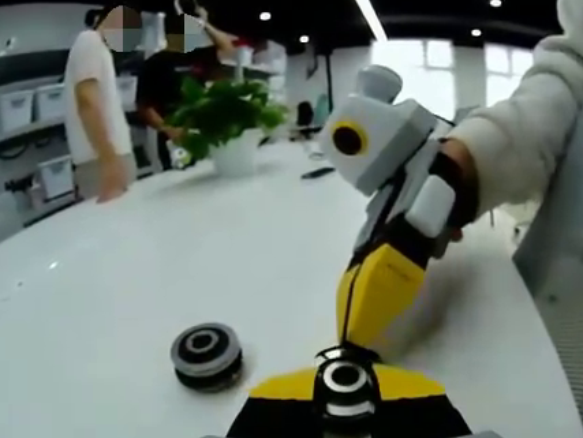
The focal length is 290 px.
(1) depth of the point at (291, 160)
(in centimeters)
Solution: The camera is 102.6 cm from the point at (291, 160).
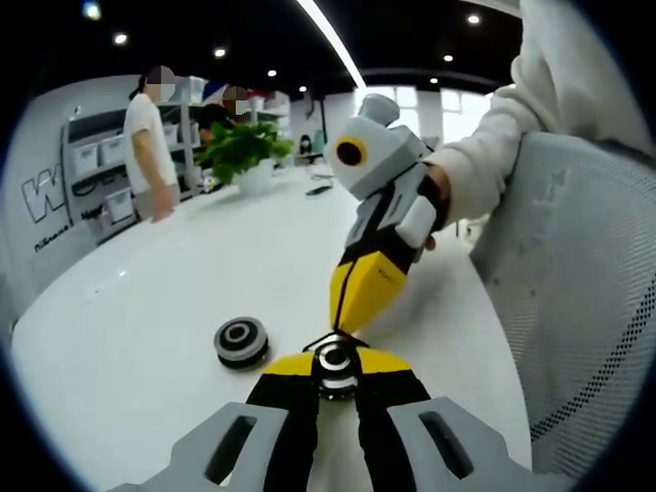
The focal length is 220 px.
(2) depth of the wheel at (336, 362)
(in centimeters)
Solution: The camera is 12.1 cm from the wheel at (336, 362).
